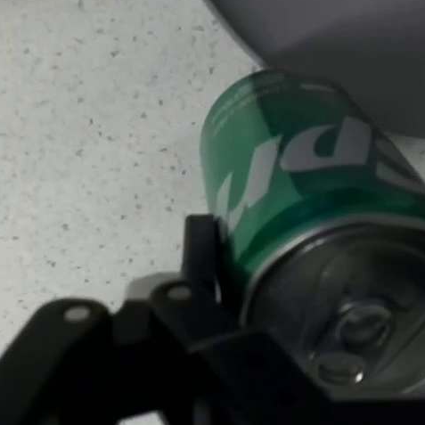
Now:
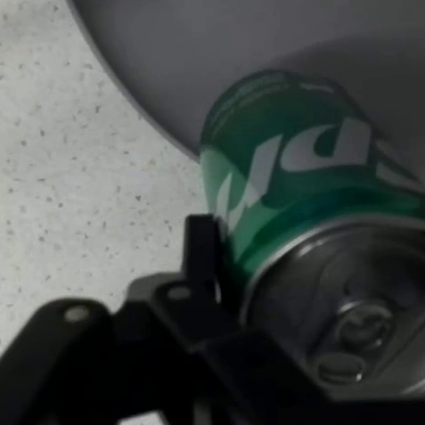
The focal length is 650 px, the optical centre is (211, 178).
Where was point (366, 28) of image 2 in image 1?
out of view
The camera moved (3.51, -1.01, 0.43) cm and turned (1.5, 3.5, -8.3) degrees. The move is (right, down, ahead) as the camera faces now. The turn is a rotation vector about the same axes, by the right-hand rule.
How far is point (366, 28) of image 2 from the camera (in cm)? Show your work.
In image 1: out of view, so can't triangulate
Estimated depth ~ 24.2 cm
